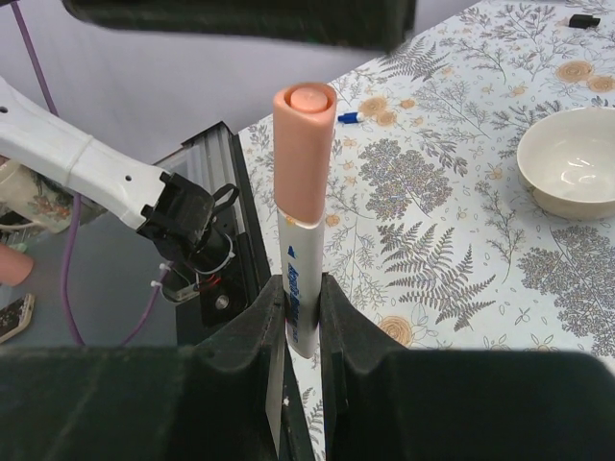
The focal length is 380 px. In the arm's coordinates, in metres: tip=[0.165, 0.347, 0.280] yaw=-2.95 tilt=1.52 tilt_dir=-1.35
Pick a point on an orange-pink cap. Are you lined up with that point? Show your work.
Orange-pink cap: at (305, 143)
Where the gripper would land if lowered straight down: (415, 415)
Error right in the picture ~ 0.033 m (measured in the arm's xy plane; from this camera angle, the point appears left of the landing spot)
Error up in the picture ~ -0.016 m (measured in the arm's xy plane; from this camera angle, the point appears above the landing spot)
Picture right, in the arm's axes = (cos(yaw), sin(yaw)) = (cos(-2.95), sin(-2.95)) = (-0.982, -0.190)
Picture up, in the arm's axes = (-sin(yaw), cos(yaw)) = (0.190, -0.982)
Move = error right * picture right + error up * picture up = 0.033 * (-0.982, -0.190) + (-0.016) * (0.190, -0.982) = (-0.035, 0.009) m
New position = tip + move = (0.165, 0.347) + (-0.035, 0.009) = (0.130, 0.356) m
Distance to move = sqrt((-0.035)**2 + 0.009**2) = 0.036 m
Lined up (within 0.02 m)? 0.036 >= 0.02, so no
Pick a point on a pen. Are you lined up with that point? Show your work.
Pen: at (299, 252)
Where the gripper would land if lowered straight down: (415, 415)
Error right in the picture ~ 0.017 m (measured in the arm's xy plane; from this camera angle, the point appears left of the landing spot)
Error up in the picture ~ -0.017 m (measured in the arm's xy plane; from this camera angle, the point appears above the landing spot)
Picture right, in the arm's axes = (cos(yaw), sin(yaw)) = (cos(-2.95), sin(-2.95)) = (-0.982, -0.190)
Picture up, in the arm's axes = (-sin(yaw), cos(yaw)) = (0.190, -0.982)
Move = error right * picture right + error up * picture up = 0.017 * (-0.982, -0.190) + (-0.017) * (0.190, -0.982) = (-0.020, 0.013) m
New position = tip + move = (0.165, 0.347) + (-0.020, 0.013) = (0.145, 0.360) m
Distance to move = sqrt((-0.020)**2 + 0.013**2) = 0.024 m
Lined up (within 0.02 m)? 0.024 >= 0.02, so no
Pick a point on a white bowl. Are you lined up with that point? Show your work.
White bowl: at (571, 173)
Where the gripper would land if lowered straight down: (415, 415)
Error right in the picture ~ 0.201 m
Error up in the picture ~ 0.216 m
Picture right, in the arm's axes = (cos(yaw), sin(yaw)) = (cos(-2.95), sin(-2.95)) = (-0.982, -0.190)
Picture up, in the arm's axes = (-sin(yaw), cos(yaw)) = (0.190, -0.982)
Move = error right * picture right + error up * picture up = 0.201 * (-0.982, -0.190) + 0.216 * (0.190, -0.982) = (-0.156, -0.250) m
New position = tip + move = (0.165, 0.347) + (-0.156, -0.250) = (0.009, 0.097) m
Distance to move = sqrt((-0.156)**2 + (-0.250)**2) = 0.295 m
Lined up (within 0.02 m)? 0.295 >= 0.02, so no
